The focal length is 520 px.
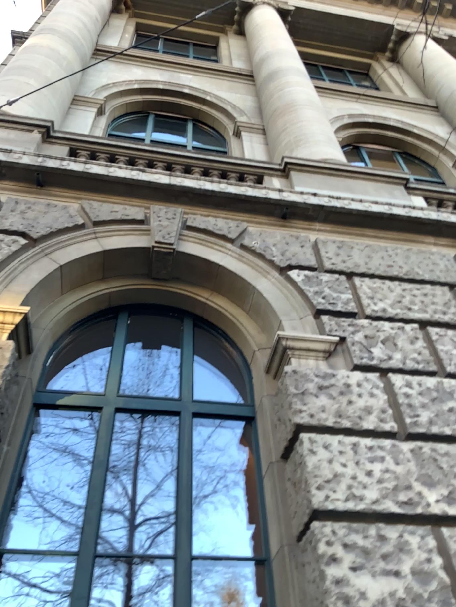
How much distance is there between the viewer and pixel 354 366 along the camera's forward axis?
3492 millimetres

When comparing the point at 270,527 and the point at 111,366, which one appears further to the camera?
the point at 111,366

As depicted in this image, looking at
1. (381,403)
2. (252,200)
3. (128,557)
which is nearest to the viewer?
(128,557)

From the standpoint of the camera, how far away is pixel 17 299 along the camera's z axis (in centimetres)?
353

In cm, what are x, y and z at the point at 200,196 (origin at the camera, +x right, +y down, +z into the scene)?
(-24, -96, 465)

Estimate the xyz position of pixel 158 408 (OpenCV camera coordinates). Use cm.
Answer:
(-48, 74, 367)

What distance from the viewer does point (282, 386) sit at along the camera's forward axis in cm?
340

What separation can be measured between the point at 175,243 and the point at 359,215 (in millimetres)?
1766

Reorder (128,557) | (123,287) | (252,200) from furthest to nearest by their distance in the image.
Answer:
(252,200) > (123,287) > (128,557)

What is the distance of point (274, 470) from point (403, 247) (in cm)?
241

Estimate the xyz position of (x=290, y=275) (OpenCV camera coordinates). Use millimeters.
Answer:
(486, -224, 4096)

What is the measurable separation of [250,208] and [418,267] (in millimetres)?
1544

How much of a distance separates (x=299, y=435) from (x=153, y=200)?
246 cm

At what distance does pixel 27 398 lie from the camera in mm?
3113

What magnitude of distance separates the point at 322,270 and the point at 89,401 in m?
2.04

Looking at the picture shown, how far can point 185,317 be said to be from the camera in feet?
14.7

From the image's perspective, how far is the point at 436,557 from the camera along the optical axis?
8.49 ft

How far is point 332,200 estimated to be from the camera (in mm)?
4723

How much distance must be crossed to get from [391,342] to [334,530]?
1.53 metres

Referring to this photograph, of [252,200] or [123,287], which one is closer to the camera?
[123,287]

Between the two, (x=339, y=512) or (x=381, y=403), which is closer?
(x=339, y=512)

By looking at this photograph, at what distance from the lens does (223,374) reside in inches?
188

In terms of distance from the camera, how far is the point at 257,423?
3.59m
